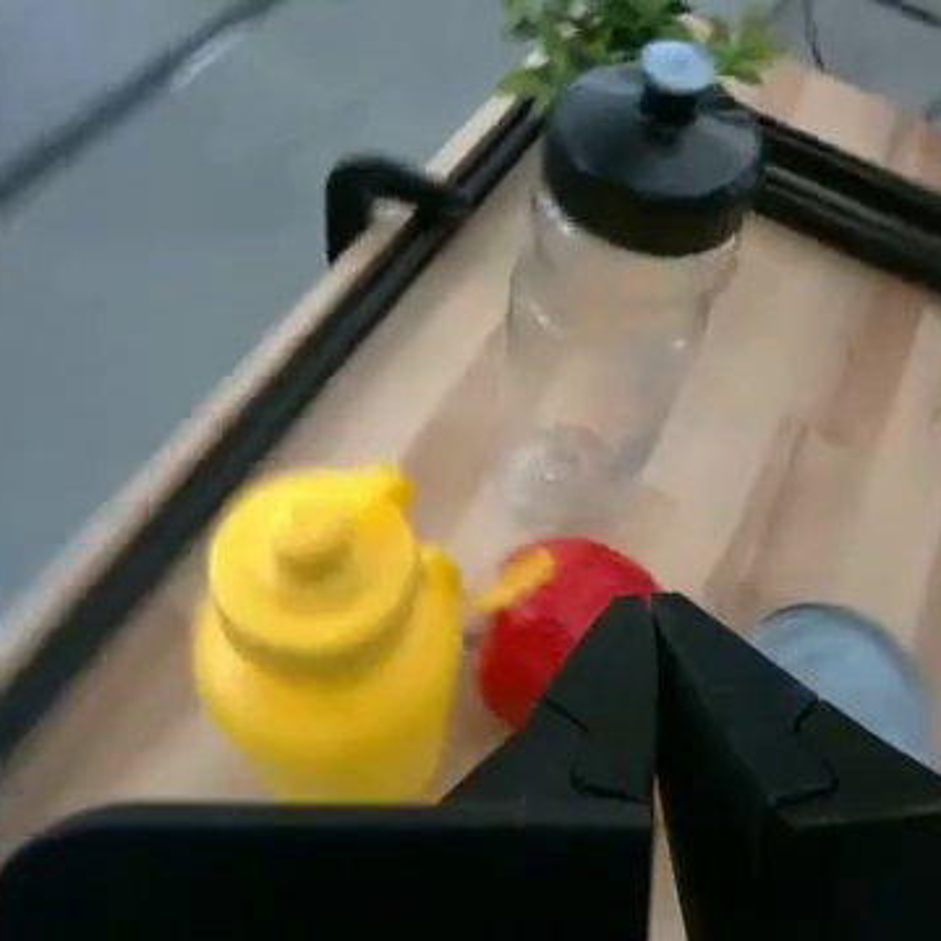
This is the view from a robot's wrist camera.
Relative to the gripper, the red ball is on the left.
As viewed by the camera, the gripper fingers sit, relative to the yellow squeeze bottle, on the right.
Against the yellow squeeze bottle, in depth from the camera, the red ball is farther.
